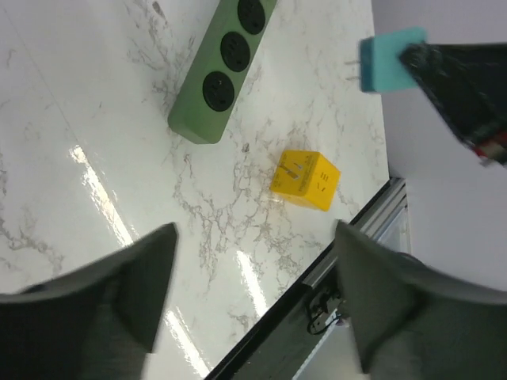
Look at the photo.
(1) Lateral shift needed to align the end effector with the yellow block at pixel [305, 178]? Round it. Tell me briefly.
Solution: About 2 inches right, I think.
(2) If we only count the gripper's forward direction, how far is the green power strip at pixel [207, 98] from the fingertips? Round it. Tell me briefly.
Solution: About 7 inches, forward only.
(3) What's the along-axis gap between the gripper tips and the yellow block at pixel [305, 178]? Round it. Tell me briefly.
Solution: About 7 inches.
(4) Exercise: find the lateral displacement from the fingertips to the green power strip at pixel [207, 98]. Round it. Tell me briefly.
Solution: 2 inches left, approximately.
